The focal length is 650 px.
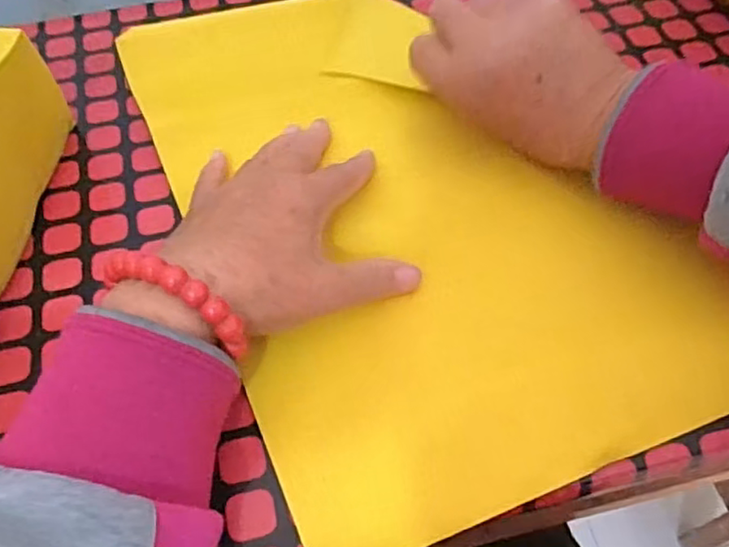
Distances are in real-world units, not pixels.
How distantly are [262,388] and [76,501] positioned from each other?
107 millimetres

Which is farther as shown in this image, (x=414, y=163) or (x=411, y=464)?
(x=414, y=163)

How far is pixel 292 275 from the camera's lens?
0.919 feet

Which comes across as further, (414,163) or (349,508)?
(414,163)

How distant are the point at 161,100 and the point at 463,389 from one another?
0.823ft

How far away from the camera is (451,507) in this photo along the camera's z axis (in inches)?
10.76

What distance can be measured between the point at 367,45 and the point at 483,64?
0.387 ft

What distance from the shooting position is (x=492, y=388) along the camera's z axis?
0.997 feet

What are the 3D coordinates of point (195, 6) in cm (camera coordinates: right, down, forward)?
(-12.7, -19.9, 48.4)

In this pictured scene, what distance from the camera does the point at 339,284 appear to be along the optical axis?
0.979 ft

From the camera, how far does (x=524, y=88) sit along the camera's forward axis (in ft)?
1.091

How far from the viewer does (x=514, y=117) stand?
341mm

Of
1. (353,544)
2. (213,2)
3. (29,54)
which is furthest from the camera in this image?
(213,2)

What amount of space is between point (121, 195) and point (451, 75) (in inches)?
7.84

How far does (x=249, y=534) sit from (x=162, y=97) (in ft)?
0.865

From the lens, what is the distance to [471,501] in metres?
0.275

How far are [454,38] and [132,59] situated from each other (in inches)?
8.22

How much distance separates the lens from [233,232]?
0.275m

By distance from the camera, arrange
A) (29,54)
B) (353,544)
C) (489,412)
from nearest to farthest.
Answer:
(353,544)
(489,412)
(29,54)

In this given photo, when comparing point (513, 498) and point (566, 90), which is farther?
point (566, 90)

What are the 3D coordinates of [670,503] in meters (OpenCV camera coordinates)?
(0.486, 0.366, 1.033)

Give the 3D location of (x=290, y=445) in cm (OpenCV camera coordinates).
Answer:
(-3.3, 7.6, 28.2)

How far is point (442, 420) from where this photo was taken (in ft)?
0.971
